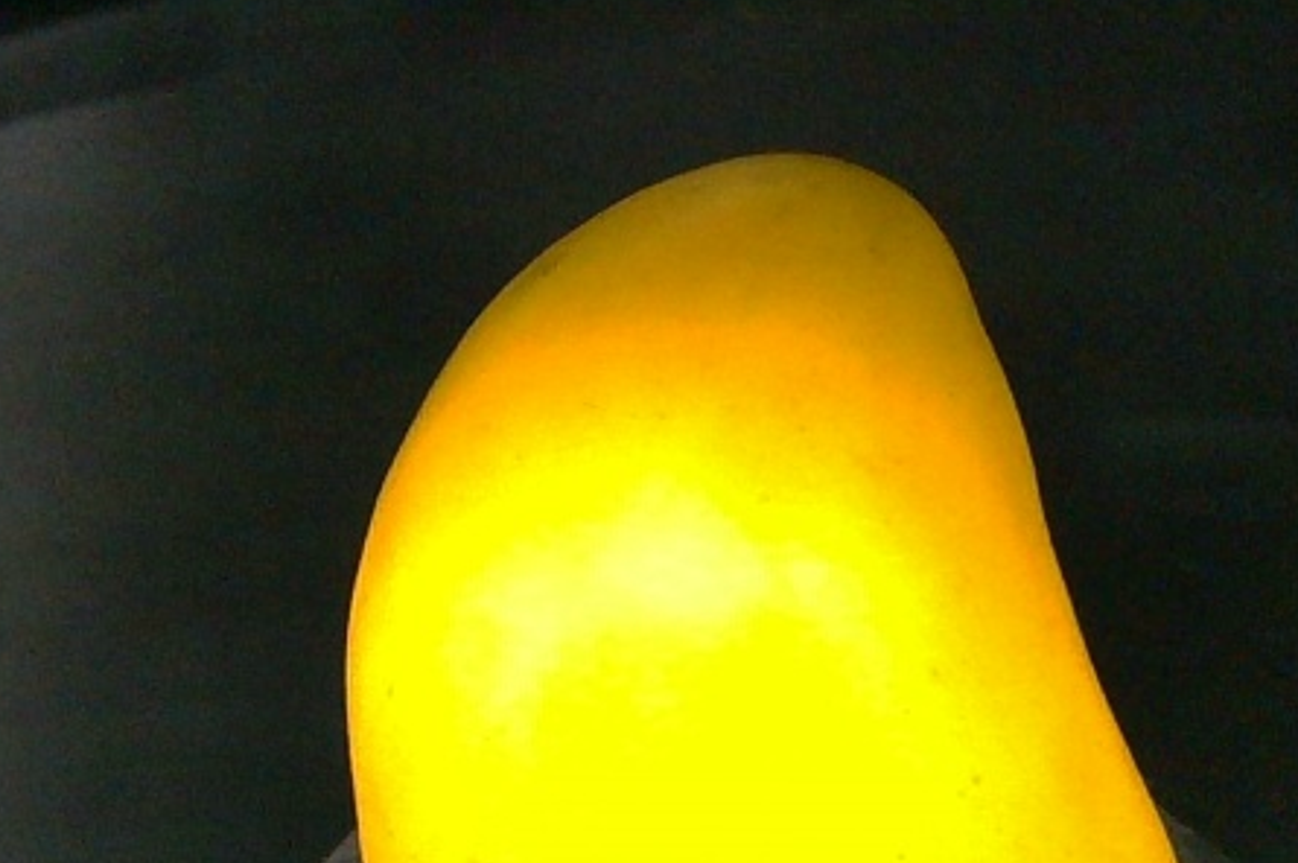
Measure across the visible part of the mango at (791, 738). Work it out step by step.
Physical size ≈ 5.1 cm
Edges: (358, 805), (1102, 691)
Size in pixels = √((1102 − 358)² + (805 − 691)²) = 753 px
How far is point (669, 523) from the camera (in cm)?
7.1
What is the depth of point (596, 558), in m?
0.071
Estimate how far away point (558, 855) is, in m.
0.071
